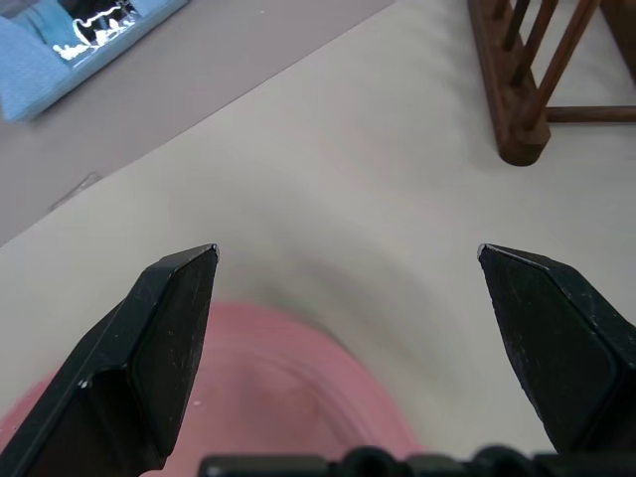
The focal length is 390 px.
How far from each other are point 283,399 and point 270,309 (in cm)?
4.0

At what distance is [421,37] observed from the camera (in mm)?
263

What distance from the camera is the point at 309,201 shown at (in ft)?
0.703

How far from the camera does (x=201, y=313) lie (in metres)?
0.090

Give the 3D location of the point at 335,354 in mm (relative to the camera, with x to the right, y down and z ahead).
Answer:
(8, 50, 170)

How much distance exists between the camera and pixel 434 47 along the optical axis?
0.257 metres

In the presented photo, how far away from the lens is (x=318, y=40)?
0.277 m

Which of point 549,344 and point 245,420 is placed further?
point 245,420

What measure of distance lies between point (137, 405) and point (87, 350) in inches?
0.47

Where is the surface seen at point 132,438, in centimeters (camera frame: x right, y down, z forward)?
(-3.1, 3.3, 6.4)

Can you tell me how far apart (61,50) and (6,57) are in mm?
45

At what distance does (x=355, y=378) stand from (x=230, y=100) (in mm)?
194

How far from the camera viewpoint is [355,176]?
21.7cm

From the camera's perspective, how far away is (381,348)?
17.0cm

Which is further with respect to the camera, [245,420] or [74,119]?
[74,119]

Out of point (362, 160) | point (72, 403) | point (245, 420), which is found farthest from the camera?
point (362, 160)

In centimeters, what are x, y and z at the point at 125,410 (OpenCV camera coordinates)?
(-3.1, 2.7, 6.2)

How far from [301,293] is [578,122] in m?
0.180

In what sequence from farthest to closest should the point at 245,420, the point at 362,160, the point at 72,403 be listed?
1. the point at 362,160
2. the point at 245,420
3. the point at 72,403

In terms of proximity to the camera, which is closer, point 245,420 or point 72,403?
point 72,403

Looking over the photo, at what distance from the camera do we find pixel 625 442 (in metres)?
0.061

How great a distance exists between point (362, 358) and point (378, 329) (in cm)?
1.5

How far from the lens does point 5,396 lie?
0.182 metres
